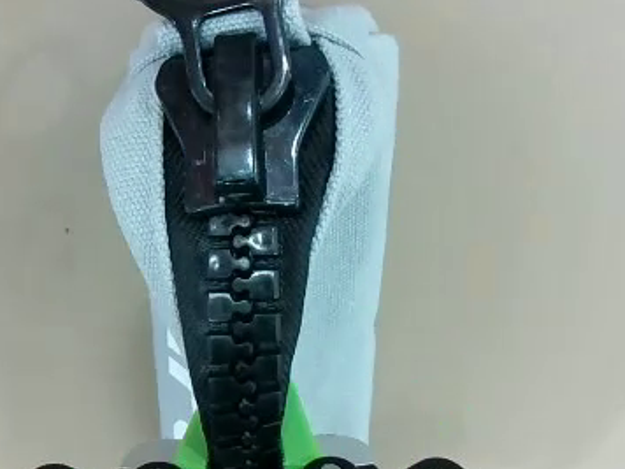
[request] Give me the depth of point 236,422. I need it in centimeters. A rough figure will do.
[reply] I'd say 11 centimeters.
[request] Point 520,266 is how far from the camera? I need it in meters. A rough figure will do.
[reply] Roughly 0.23 meters from the viewpoint.
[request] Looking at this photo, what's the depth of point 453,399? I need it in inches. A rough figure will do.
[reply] Depth: 10 inches.
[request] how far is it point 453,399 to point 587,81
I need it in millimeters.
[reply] I'd say 134 millimeters.
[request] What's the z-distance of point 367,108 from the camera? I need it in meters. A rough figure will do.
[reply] I'd say 0.12 meters.
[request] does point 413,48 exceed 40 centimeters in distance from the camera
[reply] no
